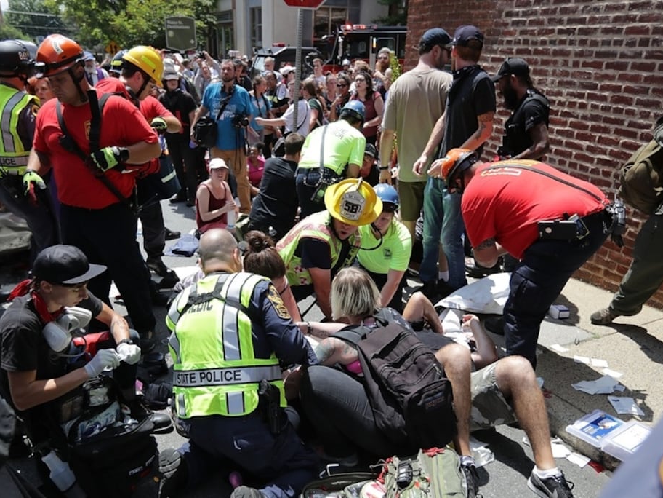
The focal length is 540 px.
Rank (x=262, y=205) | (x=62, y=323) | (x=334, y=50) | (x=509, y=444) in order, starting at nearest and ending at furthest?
(x=62, y=323) < (x=509, y=444) < (x=262, y=205) < (x=334, y=50)

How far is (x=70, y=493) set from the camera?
100 inches

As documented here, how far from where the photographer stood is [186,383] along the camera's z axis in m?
2.59

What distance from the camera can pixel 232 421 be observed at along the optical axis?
8.32 ft

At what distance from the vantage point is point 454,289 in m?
4.92

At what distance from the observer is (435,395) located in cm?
262

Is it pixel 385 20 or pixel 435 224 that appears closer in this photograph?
pixel 435 224

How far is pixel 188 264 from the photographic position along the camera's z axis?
579 centimetres

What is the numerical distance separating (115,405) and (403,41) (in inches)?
607

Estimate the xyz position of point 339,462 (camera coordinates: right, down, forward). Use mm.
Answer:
(43, 1144, 2914)

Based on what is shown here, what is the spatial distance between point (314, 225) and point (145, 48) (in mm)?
2405

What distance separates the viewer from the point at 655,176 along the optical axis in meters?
3.77

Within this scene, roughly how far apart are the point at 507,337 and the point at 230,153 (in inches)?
184

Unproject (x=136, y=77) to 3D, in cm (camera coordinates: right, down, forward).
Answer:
(-174, -152, 477)

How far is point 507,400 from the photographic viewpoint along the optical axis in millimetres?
2960

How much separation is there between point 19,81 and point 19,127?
400 mm

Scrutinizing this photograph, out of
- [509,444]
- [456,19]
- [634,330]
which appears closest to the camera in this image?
[509,444]

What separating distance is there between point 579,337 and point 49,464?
3.59m

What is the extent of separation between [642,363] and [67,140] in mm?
4046

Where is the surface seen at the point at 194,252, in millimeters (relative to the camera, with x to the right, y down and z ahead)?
(-1523, 36, 5972)

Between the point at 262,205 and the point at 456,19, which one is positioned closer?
the point at 262,205

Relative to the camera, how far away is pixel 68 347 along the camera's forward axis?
273 cm

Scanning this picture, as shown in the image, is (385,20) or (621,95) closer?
(621,95)
